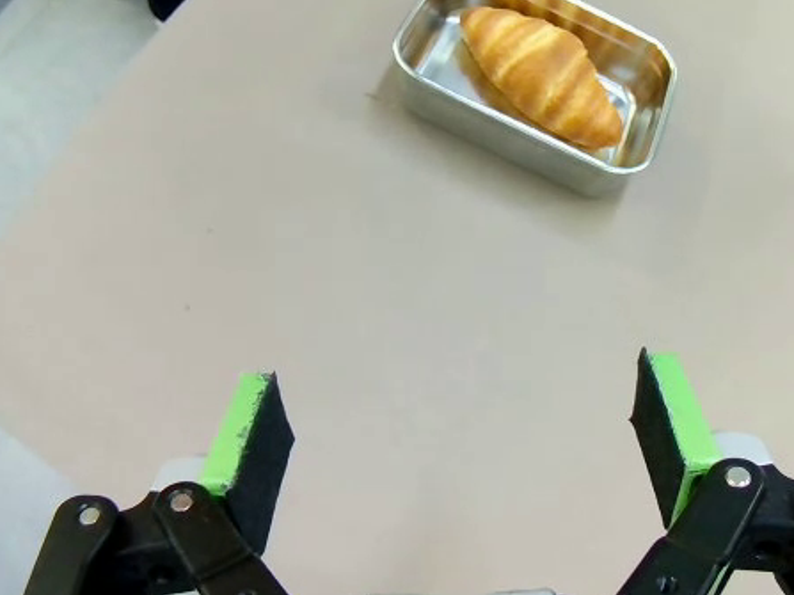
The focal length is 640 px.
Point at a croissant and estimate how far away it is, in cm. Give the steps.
Pixel: (535, 61)
Edges: (480, 7), (616, 143)
Size in pixels = sqrt((616 - 480)^2 + (143 - 7)^2) = 192 px
Actual size ≈ 14.2 cm
Depth = focal length * actual size / size in pixels = 640 * 14.2 / 192 = 47.3 cm
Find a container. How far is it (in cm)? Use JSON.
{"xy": [432, 91], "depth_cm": 41.5}
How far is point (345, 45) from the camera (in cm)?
46.0
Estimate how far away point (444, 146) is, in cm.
43.9
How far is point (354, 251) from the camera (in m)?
0.395
